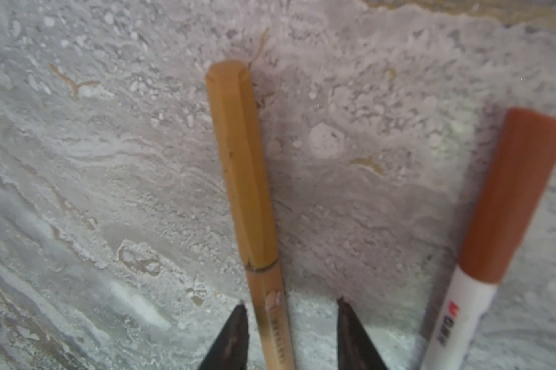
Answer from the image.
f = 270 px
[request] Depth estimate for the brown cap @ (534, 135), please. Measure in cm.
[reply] 6.1 cm
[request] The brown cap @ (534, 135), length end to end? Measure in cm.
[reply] 4.1 cm
